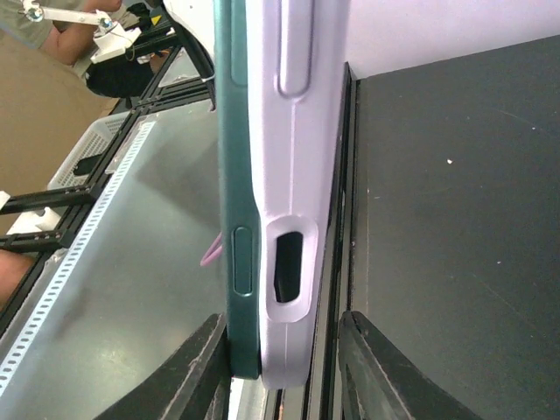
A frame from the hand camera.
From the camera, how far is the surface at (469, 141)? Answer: About 470 millimetres.
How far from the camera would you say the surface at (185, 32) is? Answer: Roughly 677 millimetres from the viewpoint.
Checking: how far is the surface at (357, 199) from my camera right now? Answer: About 480 millimetres from the camera.
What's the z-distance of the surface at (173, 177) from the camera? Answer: Looks like 667 millimetres.
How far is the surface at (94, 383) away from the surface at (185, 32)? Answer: I'd say 629 millimetres.
